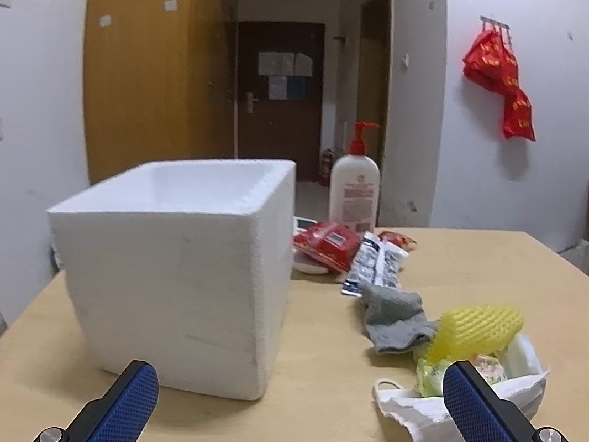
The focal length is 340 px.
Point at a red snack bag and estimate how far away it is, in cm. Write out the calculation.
Location: (332, 244)
Edge pixels: (305, 231), (355, 255)
Span in the image = sqrt((355 - 305)^2 + (255 - 231)^2) = 55 px
Physical span: about 7.4 cm
Distance from the camera = focal length * physical span / span in the image = 340 * 7.4 / 55 = 45.7 cm
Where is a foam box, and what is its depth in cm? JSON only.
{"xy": [175, 254], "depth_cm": 20.6}
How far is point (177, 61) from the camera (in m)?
1.355
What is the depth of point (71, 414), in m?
0.224
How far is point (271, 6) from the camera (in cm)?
319.9
